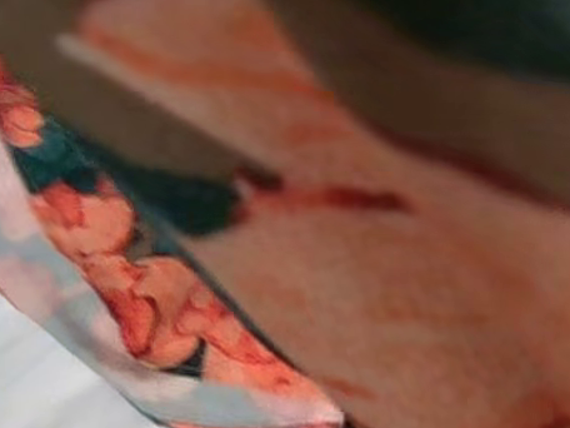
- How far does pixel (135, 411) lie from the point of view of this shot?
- Roughly 22.2 inches
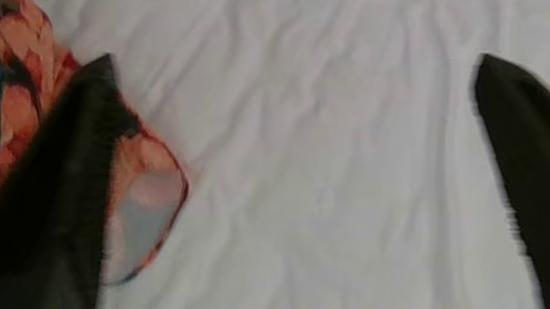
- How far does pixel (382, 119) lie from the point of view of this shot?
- Roughly 24.6 inches
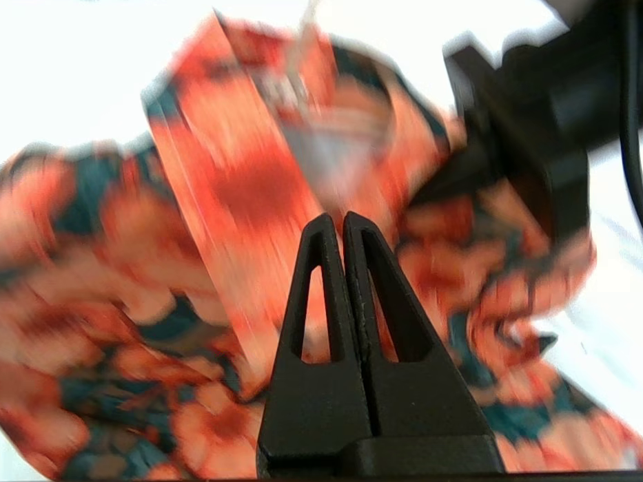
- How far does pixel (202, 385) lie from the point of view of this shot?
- Roughly 15.1 inches
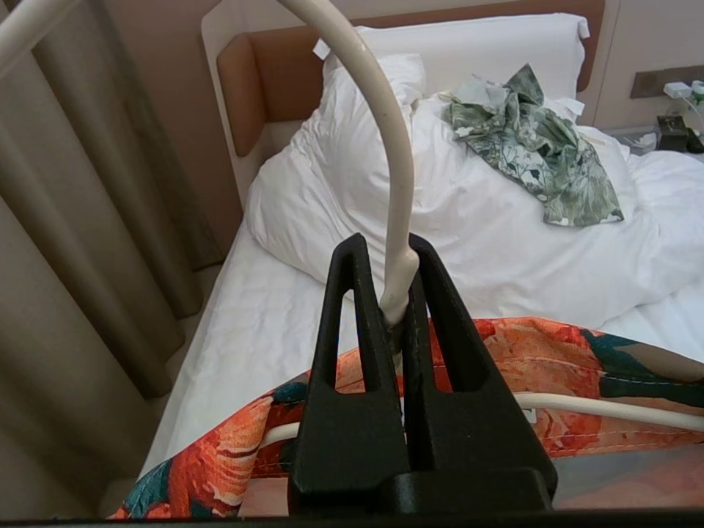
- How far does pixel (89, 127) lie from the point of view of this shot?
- Roughly 60.0 inches
